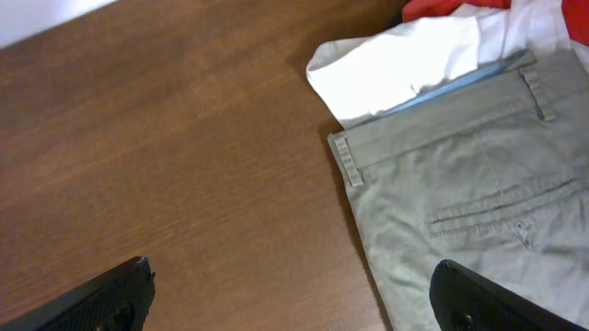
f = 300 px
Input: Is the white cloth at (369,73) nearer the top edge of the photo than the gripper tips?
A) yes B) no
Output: A) yes
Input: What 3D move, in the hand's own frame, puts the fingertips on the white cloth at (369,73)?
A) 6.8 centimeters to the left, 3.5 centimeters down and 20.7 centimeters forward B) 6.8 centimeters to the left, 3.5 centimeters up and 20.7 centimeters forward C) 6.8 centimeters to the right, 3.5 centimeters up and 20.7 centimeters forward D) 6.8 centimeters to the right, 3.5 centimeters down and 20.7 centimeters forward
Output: C) 6.8 centimeters to the right, 3.5 centimeters up and 20.7 centimeters forward
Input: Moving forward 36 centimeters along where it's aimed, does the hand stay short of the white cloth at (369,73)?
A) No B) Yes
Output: A) No
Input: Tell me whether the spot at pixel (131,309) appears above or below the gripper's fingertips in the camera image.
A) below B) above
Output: A) below
